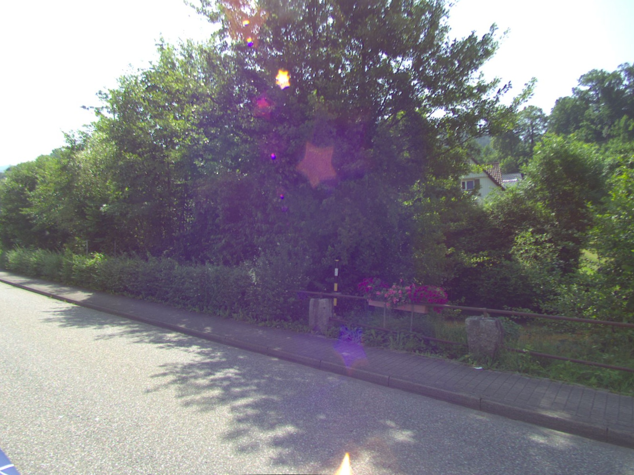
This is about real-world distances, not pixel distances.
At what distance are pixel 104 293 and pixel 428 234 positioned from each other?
10.3 meters

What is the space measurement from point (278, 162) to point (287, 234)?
2.22m

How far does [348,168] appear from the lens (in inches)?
389

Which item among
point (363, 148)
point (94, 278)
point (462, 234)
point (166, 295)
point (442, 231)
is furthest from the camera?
point (462, 234)

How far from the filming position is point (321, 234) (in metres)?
9.84

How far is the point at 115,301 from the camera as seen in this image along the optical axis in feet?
34.5

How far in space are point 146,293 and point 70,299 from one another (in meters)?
2.51

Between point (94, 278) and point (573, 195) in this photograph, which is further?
point (573, 195)

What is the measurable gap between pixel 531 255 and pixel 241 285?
13685 millimetres

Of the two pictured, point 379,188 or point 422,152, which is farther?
point 422,152

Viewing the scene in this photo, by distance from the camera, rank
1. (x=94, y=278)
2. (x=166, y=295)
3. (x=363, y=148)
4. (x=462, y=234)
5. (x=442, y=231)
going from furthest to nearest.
1. (x=462, y=234)
2. (x=94, y=278)
3. (x=442, y=231)
4. (x=166, y=295)
5. (x=363, y=148)

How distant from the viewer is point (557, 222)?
18897 mm

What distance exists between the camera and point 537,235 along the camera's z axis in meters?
18.1

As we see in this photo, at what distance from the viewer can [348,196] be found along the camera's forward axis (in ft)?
30.1

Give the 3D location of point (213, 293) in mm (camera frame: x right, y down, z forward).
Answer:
(-2291, 1202, 8578)

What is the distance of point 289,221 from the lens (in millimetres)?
10147

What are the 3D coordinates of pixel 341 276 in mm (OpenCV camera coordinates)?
(565, 897, 9427)

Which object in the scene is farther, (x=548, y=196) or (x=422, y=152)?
(x=548, y=196)

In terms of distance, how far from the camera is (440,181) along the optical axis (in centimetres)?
1193

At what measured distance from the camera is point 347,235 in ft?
28.3

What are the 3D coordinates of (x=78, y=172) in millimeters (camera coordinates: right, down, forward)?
(-12533, -3316, 19864)

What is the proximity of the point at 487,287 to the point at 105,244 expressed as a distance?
1904 cm

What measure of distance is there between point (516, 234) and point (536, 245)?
2.02m
